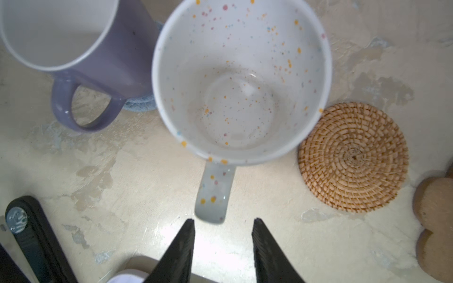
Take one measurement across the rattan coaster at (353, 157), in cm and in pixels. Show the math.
Real size ≈ 10.7 cm
Edge pixels: (324, 202), (388, 115)
Size in the image = √((388 − 324)² + (202 − 115)²) = 108 px
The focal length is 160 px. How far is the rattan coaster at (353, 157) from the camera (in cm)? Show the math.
Distance = focal length × real size ÷ size in the image = 160 × 10.7 ÷ 108 = 15.9 cm
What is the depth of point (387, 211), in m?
0.166
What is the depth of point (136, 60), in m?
0.127
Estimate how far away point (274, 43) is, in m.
0.101
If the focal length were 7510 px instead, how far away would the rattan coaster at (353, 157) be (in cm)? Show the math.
Distance = focal length × real size ÷ size in the image = 7510 × 10.7 ÷ 108 = 744.0 cm
